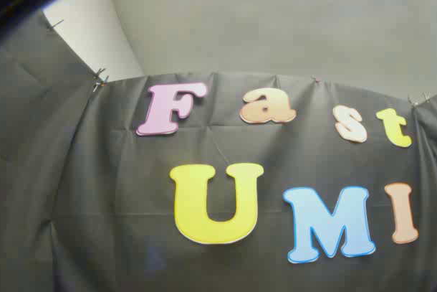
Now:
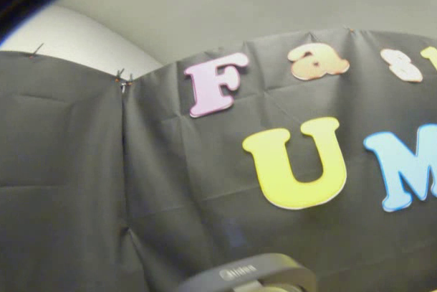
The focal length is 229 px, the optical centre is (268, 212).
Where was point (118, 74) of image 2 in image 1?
[98, 73]
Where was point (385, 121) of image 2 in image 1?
[311, 177]
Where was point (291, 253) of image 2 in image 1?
[191, 283]
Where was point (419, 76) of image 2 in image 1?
[363, 137]
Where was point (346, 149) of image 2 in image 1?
[264, 197]
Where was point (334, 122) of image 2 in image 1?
[260, 169]
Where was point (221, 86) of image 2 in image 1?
[173, 111]
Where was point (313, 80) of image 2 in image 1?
[256, 125]
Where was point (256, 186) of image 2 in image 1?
[171, 213]
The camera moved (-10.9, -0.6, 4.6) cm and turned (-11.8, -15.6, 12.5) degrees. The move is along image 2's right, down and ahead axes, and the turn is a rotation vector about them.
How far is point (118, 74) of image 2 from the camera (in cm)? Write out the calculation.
In image 1: (98, 73)
Lens distortion: too large to triangulate
Depth by eye ≈ 86.8 cm
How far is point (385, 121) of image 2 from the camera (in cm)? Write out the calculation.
In image 1: (311, 177)
Lens distortion: too large to triangulate
Depth by eye ≈ 75.0 cm
